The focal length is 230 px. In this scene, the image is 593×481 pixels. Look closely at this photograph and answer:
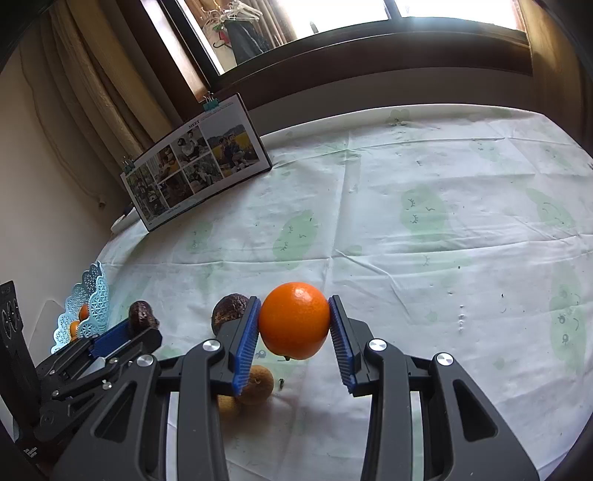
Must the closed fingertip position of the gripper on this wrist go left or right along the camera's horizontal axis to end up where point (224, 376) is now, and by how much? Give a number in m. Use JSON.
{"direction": "left", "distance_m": 0.024}

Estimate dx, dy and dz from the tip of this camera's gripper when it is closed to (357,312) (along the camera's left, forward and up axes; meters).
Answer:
(-0.041, 0.015, -0.010)

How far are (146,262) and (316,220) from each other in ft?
0.962

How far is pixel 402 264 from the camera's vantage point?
6.07 inches

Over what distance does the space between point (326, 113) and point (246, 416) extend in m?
0.706

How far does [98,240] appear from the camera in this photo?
0.706 meters

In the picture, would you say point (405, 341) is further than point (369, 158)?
No

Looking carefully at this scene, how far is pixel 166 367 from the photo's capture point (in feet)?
0.217

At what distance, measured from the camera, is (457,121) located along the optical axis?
0.835 ft

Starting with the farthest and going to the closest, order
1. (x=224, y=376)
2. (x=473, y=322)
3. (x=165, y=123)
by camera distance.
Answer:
1. (x=165, y=123)
2. (x=473, y=322)
3. (x=224, y=376)

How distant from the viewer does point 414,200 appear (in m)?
0.190

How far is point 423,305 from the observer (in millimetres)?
128

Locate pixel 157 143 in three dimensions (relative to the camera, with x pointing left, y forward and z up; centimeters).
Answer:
(24.9, 32.9, 18.3)

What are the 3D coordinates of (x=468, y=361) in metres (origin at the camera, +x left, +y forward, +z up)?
(-0.101, 0.090, -0.068)

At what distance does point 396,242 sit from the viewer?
0.557 feet

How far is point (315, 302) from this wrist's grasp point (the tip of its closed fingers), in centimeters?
2.8

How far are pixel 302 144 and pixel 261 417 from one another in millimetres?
384

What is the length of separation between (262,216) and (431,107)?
0.334 m

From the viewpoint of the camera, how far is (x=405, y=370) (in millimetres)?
60

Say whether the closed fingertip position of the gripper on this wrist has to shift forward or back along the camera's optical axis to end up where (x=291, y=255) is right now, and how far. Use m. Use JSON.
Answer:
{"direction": "forward", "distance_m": 0.077}

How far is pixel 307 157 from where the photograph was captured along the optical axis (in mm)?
329

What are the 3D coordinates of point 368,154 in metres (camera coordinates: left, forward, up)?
(-0.097, 0.271, 0.117)

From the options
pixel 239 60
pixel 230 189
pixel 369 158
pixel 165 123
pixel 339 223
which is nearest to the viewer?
pixel 339 223

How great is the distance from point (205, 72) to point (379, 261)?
93.2cm

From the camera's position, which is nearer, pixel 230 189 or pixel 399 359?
pixel 399 359

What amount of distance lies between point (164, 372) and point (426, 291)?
0.153 metres

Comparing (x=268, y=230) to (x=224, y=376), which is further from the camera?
(x=268, y=230)
